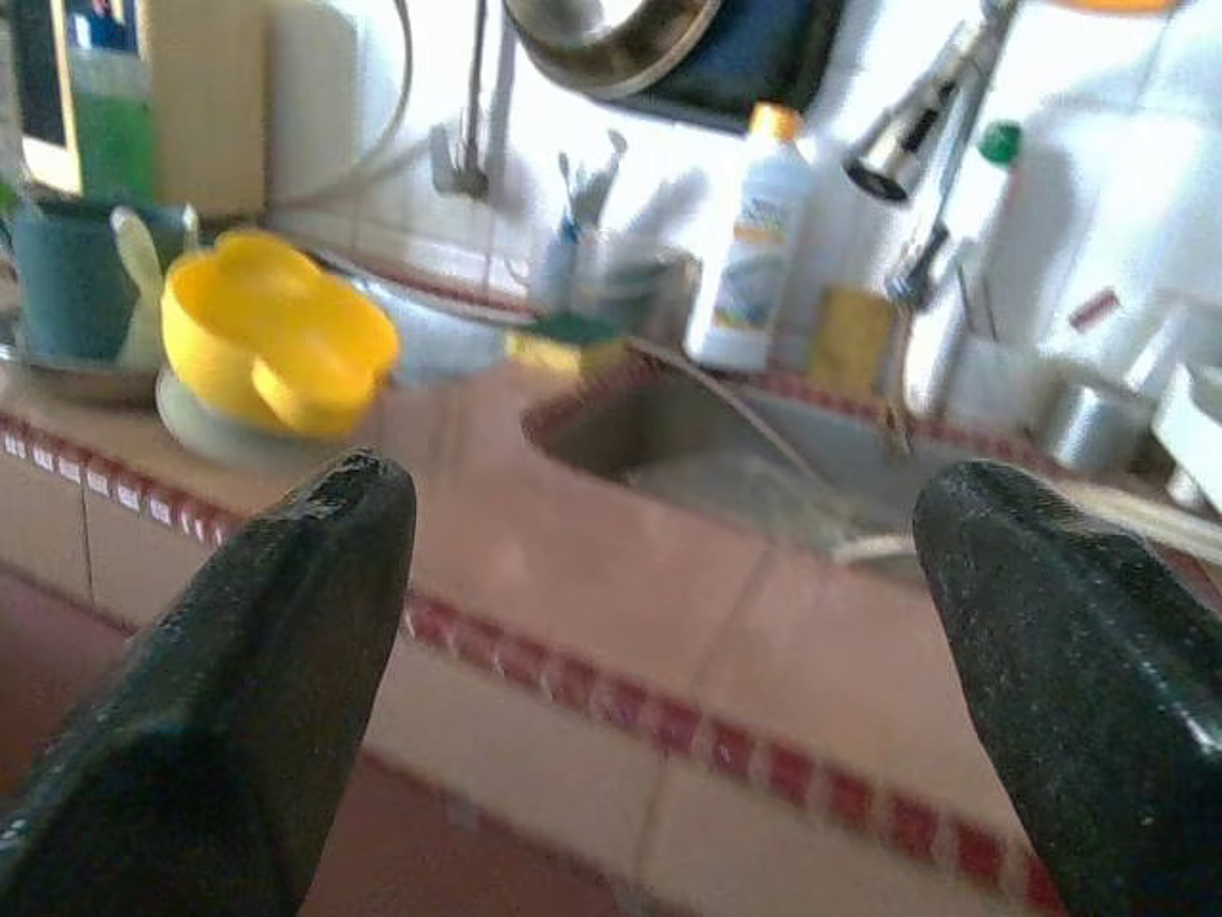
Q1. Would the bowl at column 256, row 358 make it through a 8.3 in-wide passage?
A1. yes

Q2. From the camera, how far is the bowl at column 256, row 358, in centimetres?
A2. 32.6 cm

